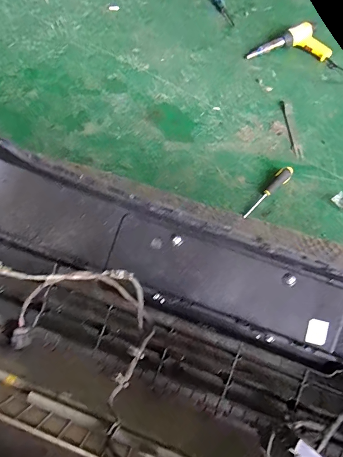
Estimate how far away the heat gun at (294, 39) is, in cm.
126.6
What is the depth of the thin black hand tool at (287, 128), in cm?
111.9
